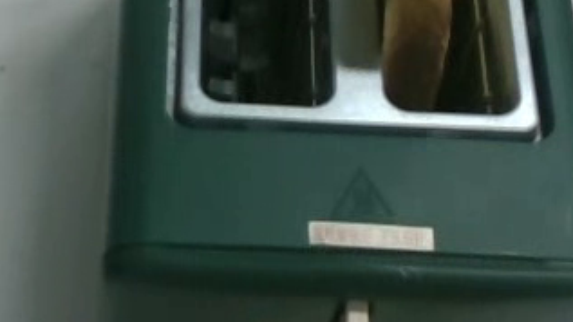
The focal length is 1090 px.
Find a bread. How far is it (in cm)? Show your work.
Position in the image: (418, 18)
Endpoints: (384, 46), (447, 46)
Apparent size = 447 - 384 = 63 px
Physical size ~ 1.6 cm
Depth = focal length * physical size / apparent size = 1090 * 1.6 / 63 = 27.7 cm
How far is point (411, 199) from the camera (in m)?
0.27
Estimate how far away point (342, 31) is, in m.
0.30
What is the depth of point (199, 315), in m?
0.28
